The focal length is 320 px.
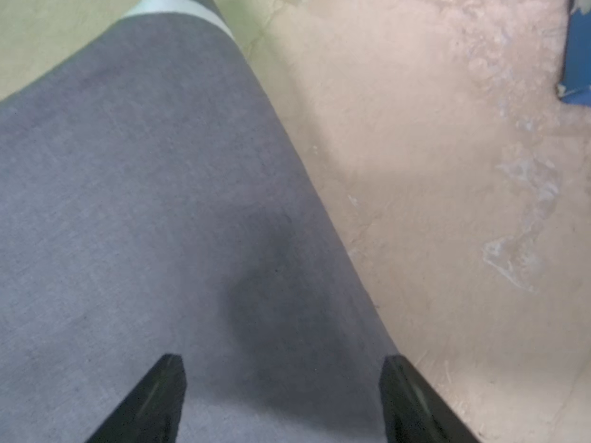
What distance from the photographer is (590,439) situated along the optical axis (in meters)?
0.163

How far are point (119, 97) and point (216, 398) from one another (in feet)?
0.372

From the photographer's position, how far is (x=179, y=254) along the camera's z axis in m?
0.121

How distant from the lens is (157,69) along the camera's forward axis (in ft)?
0.379

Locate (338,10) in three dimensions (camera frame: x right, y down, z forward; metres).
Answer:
(0.020, -0.094, 0.146)

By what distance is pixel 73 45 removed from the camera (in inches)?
5.35

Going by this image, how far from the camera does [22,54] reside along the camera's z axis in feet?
0.439

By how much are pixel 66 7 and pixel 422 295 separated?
0.672 ft

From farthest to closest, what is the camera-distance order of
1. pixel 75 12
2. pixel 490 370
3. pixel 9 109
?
pixel 490 370 > pixel 75 12 > pixel 9 109

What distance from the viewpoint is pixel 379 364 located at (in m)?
0.128

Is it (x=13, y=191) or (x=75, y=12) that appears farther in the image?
(x=75, y=12)

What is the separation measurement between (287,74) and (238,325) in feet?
0.343

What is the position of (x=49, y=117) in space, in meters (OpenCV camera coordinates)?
(-0.093, -0.037, 0.115)

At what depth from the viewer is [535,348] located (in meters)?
0.159

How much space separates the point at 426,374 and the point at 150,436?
0.403ft

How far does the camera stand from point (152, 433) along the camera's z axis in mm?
77

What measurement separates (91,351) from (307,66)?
143 mm

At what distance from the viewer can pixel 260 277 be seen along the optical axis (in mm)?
125

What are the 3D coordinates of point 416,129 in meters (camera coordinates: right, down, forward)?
(0.057, -0.041, 0.151)

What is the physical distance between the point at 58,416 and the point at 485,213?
0.196m

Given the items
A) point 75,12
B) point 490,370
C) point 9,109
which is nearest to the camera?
point 9,109

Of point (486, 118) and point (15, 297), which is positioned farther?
point (486, 118)
